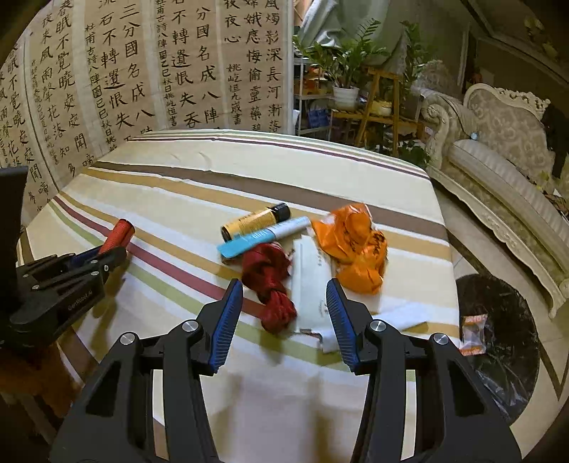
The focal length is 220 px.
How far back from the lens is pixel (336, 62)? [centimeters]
Maybe 96.0 cm.
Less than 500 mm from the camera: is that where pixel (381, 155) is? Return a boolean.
True
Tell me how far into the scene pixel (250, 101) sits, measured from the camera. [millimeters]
About 904 mm from the camera.
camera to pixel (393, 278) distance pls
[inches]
The camera is 7.2 in from pixel (393, 278).
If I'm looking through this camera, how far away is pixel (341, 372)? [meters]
I'd say 0.127 m.
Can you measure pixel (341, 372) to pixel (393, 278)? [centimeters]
I get 9.8 cm.
